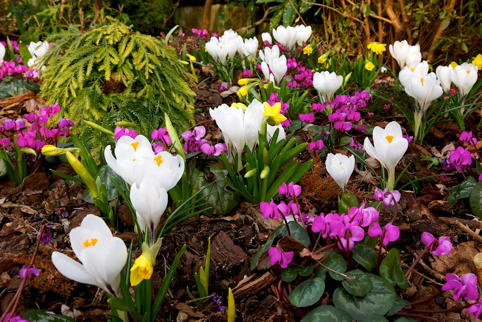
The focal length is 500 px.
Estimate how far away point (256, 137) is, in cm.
51.4
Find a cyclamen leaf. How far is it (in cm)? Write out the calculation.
Location: (393, 269)
Opposite edges: (388, 252), (404, 289)
Apparent size = sqrt((404 - 388)^2 + (289 - 252)^2) = 40 px
Physical size: about 3.2 cm
Depth = focal length * physical size / apparent size = 500 * 3.2 / 40 = 40.0 cm
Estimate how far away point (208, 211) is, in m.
0.530
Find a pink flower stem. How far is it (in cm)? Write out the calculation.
Location: (380, 251)
Opposite edges: (377, 274), (383, 227)
Apparent size = sqrt((383 - 377)^2 + (274 - 227)^2) = 47 px
Physical size: about 3.8 cm
Depth = focal length * physical size / apparent size = 500 * 3.8 / 47 = 40.4 cm
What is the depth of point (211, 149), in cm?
52.9
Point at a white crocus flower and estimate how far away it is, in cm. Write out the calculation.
Location: (93, 256)
Opposite edges: (81, 223), (113, 295)
Apparent size = sqrt((113 - 81)^2 + (295 - 223)^2) = 79 px
Physical size: about 5.4 cm
Depth = focal length * physical size / apparent size = 500 * 5.4 / 79 = 34.2 cm
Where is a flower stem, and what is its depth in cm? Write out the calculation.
Location: (418, 259)
Opposite edges: (405, 276), (435, 239)
Apparent size = sqrt((435 - 405)^2 + (276 - 239)^2) = 48 px
Physical size: about 3.9 cm
Depth = focal length * physical size / apparent size = 500 * 3.9 / 48 = 40.6 cm
